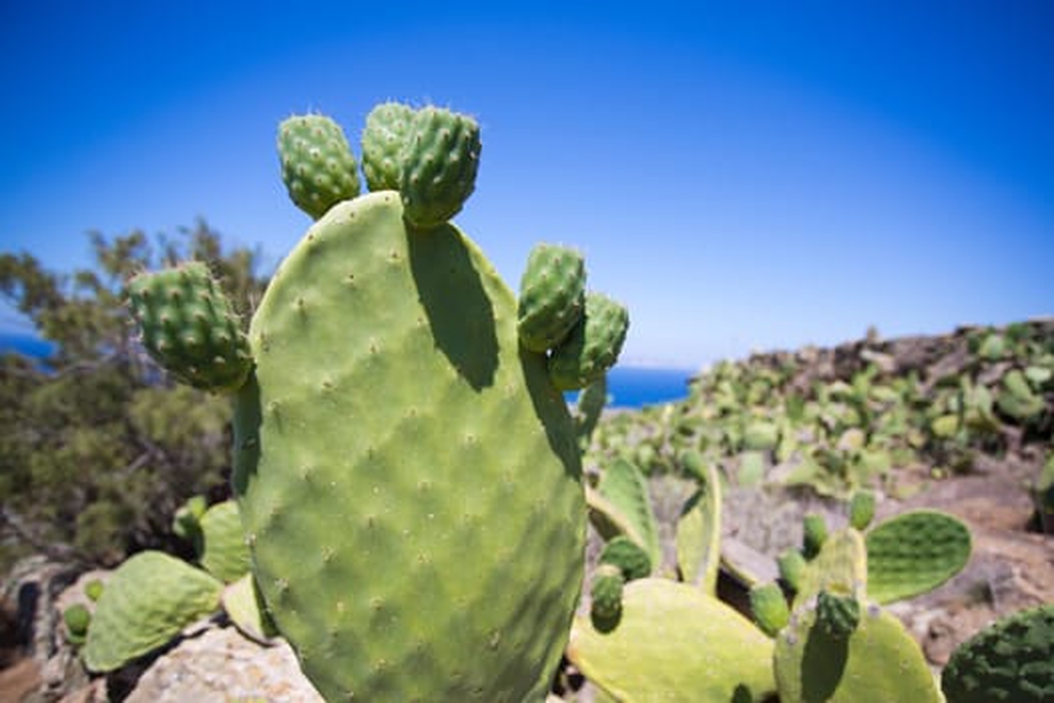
Q: So how far away from us is the large cactus pad at (914, 553) in this picture in metres? Leave out the unit.
A: 1.46
Q: How wide is the flat cactus paddle at (147, 609), so I know how far to open the claw in metres? Leave out the unit.
A: 0.18
Q: Wider than 0.083 m? I mean the large cactus pad at (914, 553).
A: yes
Q: Compute the norm of the vector from the large cactus pad at (914, 553) to the flat cactus paddle at (147, 609). Report lengths in metres. Leave out the unit.
A: 1.60
